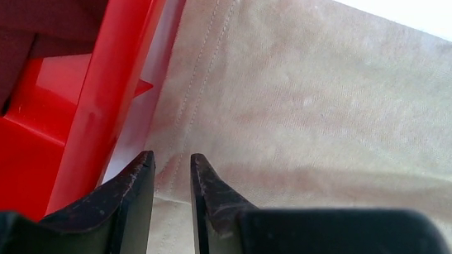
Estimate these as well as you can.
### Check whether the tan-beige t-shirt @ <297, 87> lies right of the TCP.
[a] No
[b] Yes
[b]

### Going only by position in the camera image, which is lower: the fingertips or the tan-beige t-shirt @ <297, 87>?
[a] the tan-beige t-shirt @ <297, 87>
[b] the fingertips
[b]

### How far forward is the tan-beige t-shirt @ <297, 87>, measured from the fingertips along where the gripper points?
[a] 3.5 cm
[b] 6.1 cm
[a]

